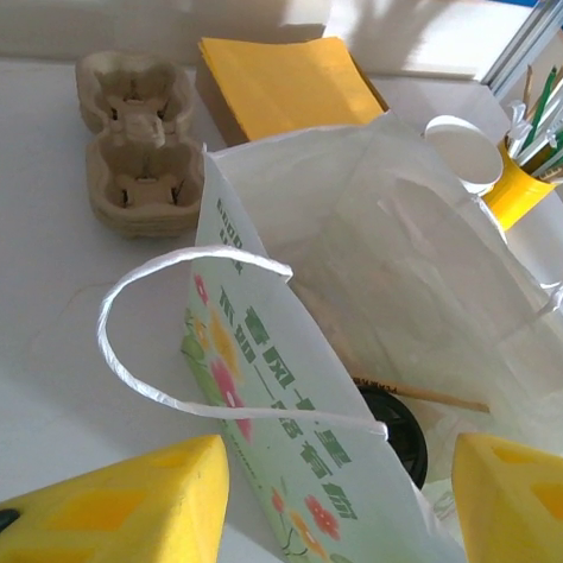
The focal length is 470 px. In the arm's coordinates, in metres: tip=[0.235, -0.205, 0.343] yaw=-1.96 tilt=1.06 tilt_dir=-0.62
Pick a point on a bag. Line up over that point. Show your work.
Bag: pixel (417, 291)
Where the gripper would land: (182, 545)
Error right in the image ≈ 0.113 m
Error up in the image ≈ 0.143 m
Image right, in the arm's axes = (cos(yaw), sin(yaw)) = (cos(-1.96), sin(-1.96)) = (-0.379, -0.925)
Image up, in the arm's axes = (-sin(yaw), cos(yaw)) = (0.925, -0.379)
Move = error right × image right + error up × image up = 0.113 × (-0.379, -0.925) + 0.143 × (0.925, -0.379) = (0.089, -0.159) m
Target = tip + move = (0.235, -0.205) + (0.089, -0.159) = (0.324, -0.364) m
Distance to move = √(0.089² + (-0.159)²) = 0.182 m
Lined up already (within 0.02 m)? 0.182 ≥ 0.02, so no
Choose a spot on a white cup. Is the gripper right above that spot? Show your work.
White cup: pixel (465, 147)
Where the gripper would land: (182, 545)
Error right in the image ≈ 0.198 m
Error up in the image ≈ 0.334 m
Image right, in the arm's axes = (cos(yaw), sin(yaw)) = (cos(-1.96), sin(-1.96)) = (-0.379, -0.925)
Image up, in the arm's axes = (-sin(yaw), cos(yaw)) = (0.925, -0.379)
Move = error right × image right + error up × image up = 0.198 × (-0.379, -0.925) + 0.334 × (0.925, -0.379) = (0.234, -0.310) m
Target = tip + move = (0.235, -0.205) + (0.234, -0.310) = (0.469, -0.515) m
Distance to move = √(0.234² + (-0.310)²) = 0.388 m
Lined up (within 0.02 m)? 0.388 ≥ 0.02, so no
